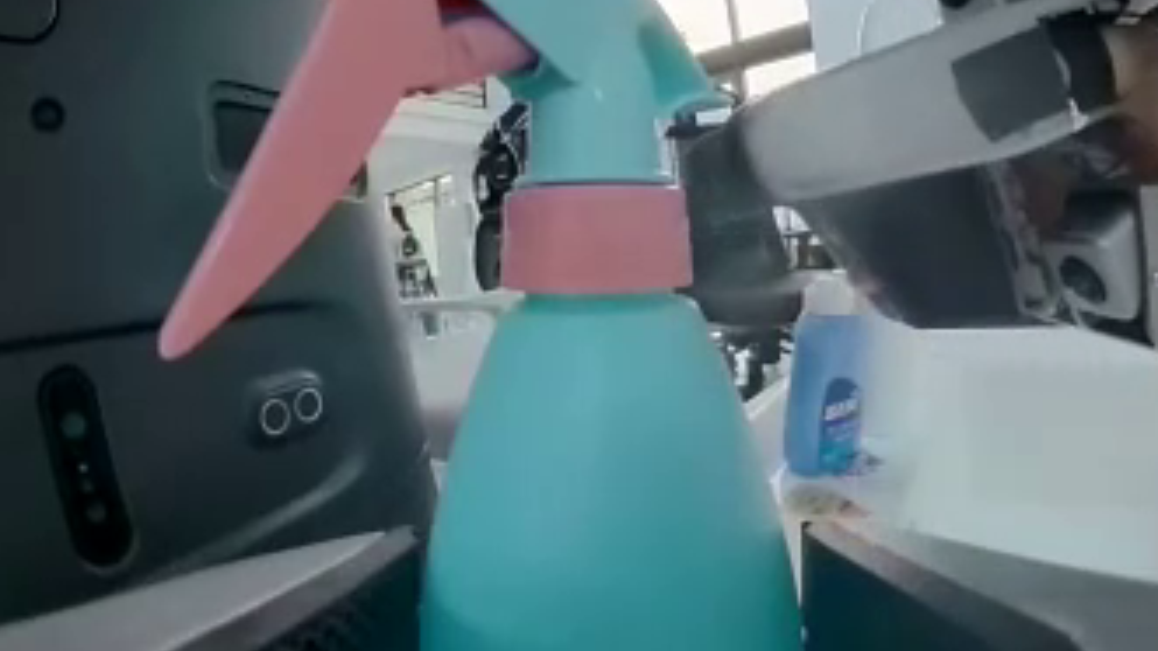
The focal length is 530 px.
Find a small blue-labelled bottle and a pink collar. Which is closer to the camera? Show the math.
Small blue-labelled bottle: pixel (837, 400), depth ≈ 27.4 cm
Pink collar: pixel (585, 236), depth ≈ 8.2 cm
Comparison: 8.2 < 27.4
Closer: pink collar
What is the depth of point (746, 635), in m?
0.07
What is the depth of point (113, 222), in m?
0.19
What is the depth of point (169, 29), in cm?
21.4
